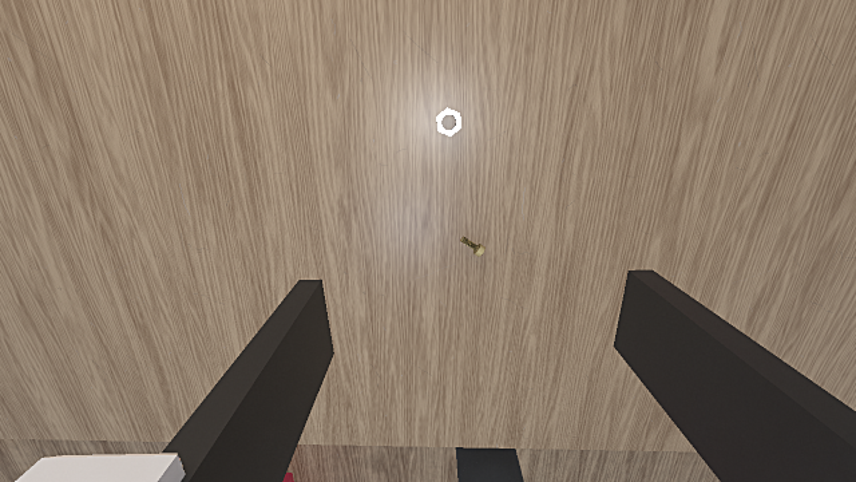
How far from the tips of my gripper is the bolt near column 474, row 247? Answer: approximately 22.1 cm
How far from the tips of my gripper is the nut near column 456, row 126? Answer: approximately 21.3 cm
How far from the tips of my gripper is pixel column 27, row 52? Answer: approximately 41.4 cm
